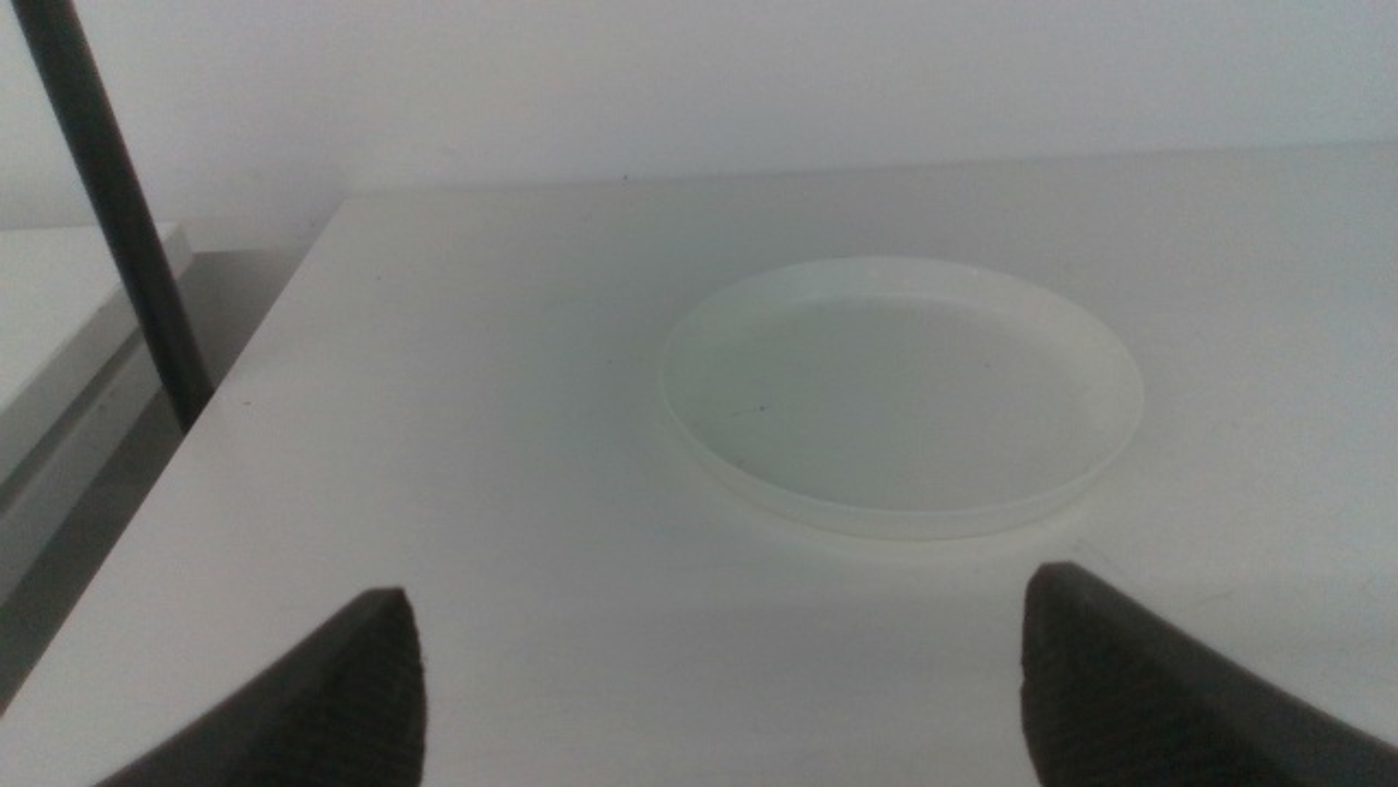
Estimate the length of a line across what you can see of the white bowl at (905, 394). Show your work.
True size ~ 18.4 cm
Opposite edges: (665, 397), (1143, 397)
Size in the image = 1143 - 665 = 478 px
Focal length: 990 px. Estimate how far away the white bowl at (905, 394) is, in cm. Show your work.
Distance from the camera = focal length * true size / size in the image = 990 * 18.4 / 478 = 38.1 cm
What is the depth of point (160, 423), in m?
0.508
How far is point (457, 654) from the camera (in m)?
0.302
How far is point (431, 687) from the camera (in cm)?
29.1
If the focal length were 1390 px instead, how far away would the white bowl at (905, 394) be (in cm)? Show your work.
Distance from the camera = focal length * true size / size in the image = 1390 * 18.4 / 478 = 53.5 cm
